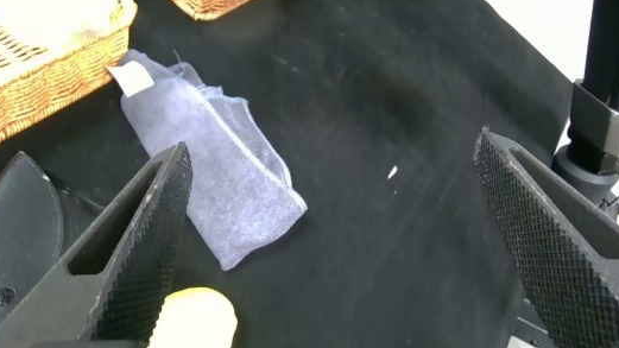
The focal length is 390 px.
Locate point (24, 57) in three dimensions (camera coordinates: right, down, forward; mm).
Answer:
(-240, -98, 311)

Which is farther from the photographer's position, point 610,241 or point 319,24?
point 319,24

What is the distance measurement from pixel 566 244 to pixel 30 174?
0.297 m

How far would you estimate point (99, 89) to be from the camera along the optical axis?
0.333 meters

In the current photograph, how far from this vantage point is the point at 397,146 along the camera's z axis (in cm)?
45.8

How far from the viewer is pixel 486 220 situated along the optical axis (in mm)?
467

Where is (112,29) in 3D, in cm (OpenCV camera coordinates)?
(-15.4, -11.3, 29.1)

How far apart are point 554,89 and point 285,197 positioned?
593 millimetres

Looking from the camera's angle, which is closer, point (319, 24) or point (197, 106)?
point (197, 106)

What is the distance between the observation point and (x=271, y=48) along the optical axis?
1.455ft

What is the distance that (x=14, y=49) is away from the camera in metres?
0.312

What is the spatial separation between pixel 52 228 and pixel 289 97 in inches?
10.05

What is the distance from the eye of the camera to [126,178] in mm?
310

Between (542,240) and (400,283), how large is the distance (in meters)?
0.301

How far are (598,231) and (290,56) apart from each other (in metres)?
0.404

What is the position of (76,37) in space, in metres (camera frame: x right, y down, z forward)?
(-0.170, -0.100, 0.271)

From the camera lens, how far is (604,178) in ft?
1.683

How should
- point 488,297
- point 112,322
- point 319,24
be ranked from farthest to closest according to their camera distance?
point 319,24 > point 488,297 > point 112,322

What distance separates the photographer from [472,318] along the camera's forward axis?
0.397m

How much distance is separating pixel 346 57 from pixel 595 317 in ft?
1.480

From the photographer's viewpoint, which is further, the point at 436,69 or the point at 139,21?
the point at 436,69

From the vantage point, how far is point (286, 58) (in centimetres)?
44.6

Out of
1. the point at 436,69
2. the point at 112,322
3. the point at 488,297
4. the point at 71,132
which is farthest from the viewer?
the point at 436,69
